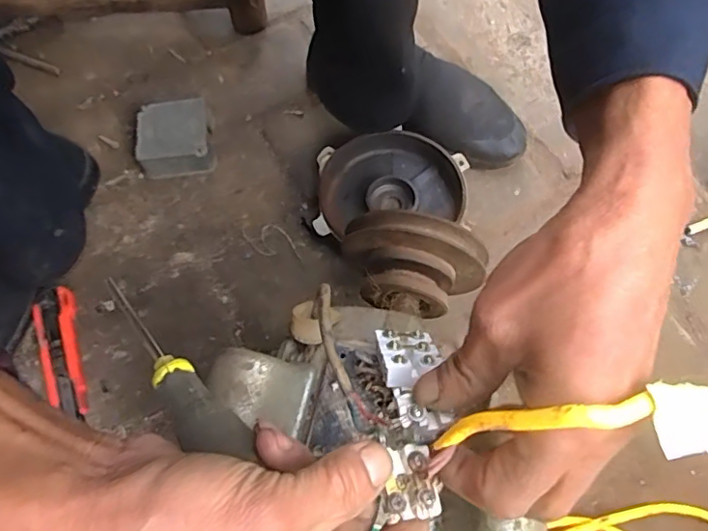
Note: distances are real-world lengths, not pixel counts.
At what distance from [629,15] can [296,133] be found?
17.22 inches

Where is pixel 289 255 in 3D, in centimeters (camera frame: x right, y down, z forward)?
(-6.5, -1.0, 54.8)

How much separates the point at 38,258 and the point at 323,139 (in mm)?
311

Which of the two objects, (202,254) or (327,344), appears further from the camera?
(202,254)

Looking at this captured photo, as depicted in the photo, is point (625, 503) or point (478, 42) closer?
point (625, 503)

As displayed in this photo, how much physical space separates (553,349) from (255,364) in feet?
0.586

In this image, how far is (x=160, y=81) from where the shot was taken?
0.653m

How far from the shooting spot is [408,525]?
9.41 inches

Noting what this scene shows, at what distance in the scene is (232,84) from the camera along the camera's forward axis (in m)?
0.647

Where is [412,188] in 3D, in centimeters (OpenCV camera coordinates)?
(6.2, -8.0, 56.2)

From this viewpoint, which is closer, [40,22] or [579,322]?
[579,322]

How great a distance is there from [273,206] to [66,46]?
36.2cm

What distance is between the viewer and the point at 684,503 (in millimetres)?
449

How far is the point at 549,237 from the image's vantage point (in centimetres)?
20.9

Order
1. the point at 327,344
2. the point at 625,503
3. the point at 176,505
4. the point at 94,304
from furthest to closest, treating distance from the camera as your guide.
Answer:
the point at 94,304, the point at 625,503, the point at 327,344, the point at 176,505

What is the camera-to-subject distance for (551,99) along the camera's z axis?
0.635 m

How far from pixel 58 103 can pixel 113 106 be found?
6.2 centimetres

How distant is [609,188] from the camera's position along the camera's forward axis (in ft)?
0.661

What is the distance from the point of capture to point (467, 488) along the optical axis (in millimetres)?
221

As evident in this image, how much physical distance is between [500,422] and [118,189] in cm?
51.6

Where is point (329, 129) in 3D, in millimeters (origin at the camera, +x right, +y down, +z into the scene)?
(-27, -154, 610)

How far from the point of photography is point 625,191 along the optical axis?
198mm

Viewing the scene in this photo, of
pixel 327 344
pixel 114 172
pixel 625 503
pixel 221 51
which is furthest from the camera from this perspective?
pixel 221 51
